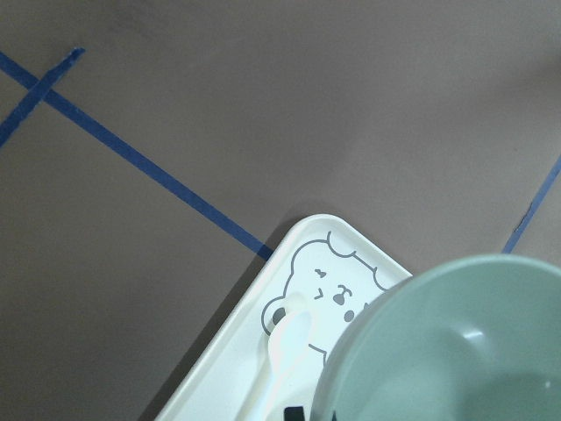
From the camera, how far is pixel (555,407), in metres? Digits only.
0.190
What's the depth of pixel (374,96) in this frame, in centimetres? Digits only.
35.1
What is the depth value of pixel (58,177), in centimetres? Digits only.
28.5
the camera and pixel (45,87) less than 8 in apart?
no
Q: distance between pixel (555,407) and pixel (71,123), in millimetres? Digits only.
331
